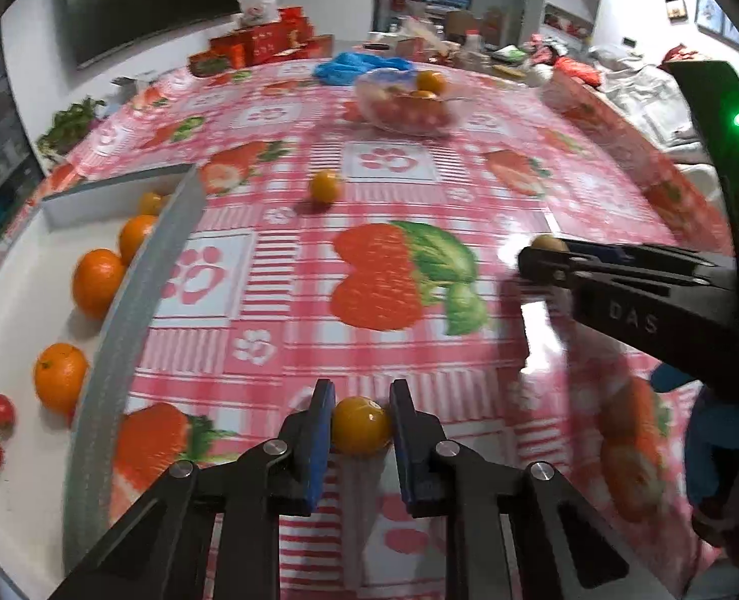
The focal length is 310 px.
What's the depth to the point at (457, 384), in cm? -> 13.5 centimeters
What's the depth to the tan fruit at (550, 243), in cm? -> 15.9 centimeters
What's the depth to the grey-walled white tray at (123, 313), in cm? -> 11.3 centimeters
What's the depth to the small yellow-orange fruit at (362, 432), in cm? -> 10.5 centimeters
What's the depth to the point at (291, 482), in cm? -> 6.9 centimeters
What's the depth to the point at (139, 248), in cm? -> 12.7 centimeters
